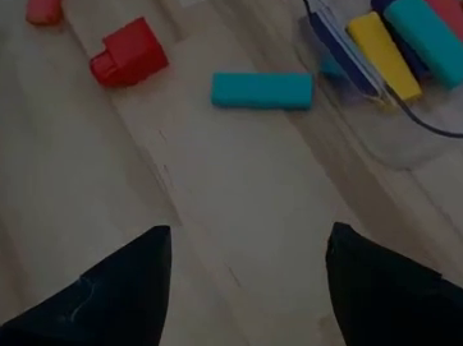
Someone told to hand over the right one of the chunky red block at <132, 60> and the cyan block at <253, 91>, as seen in this photo, gives the chunky red block at <132, 60>. Was that wrong?
(1) no
(2) yes
(2)
If I want a cropped picture showing the cyan block at <253, 91> without the chunky red block at <132, 60>, should I cut from the right or left side?
(1) left
(2) right
(1)
